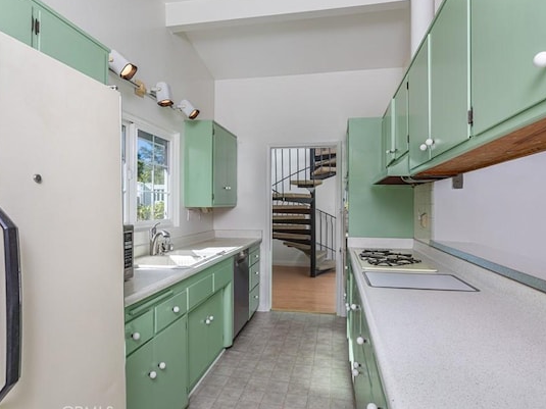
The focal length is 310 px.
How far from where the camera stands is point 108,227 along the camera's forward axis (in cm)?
107

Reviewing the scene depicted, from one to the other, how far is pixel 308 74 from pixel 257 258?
2.32 meters

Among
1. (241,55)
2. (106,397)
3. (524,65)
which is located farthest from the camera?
(241,55)

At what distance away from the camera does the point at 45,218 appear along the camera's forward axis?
0.83 metres

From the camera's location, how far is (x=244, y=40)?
3185mm

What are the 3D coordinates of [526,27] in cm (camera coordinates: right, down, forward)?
(57, -40, 69)

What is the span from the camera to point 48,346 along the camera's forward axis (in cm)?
83

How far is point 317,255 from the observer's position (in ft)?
20.1

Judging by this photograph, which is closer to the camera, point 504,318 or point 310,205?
point 504,318

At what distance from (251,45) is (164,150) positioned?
1.45 metres

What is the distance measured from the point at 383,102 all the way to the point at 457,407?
139 inches

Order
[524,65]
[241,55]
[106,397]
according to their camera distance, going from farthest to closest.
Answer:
1. [241,55]
2. [106,397]
3. [524,65]

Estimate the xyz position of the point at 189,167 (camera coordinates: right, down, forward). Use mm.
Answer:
(-851, -375, 3147)

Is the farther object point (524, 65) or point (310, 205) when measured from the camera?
point (310, 205)

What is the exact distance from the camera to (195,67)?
11.1 ft

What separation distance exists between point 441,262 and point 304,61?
2.58 m

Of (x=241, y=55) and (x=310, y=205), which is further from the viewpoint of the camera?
(x=310, y=205)

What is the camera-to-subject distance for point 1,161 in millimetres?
724

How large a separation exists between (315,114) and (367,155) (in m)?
1.10

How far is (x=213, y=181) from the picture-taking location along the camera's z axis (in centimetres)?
315

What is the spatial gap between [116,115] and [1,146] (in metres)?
0.44

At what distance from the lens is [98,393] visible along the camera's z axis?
3.30 feet

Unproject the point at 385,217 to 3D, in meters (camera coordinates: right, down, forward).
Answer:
(1.07, 0.12, 2.95)
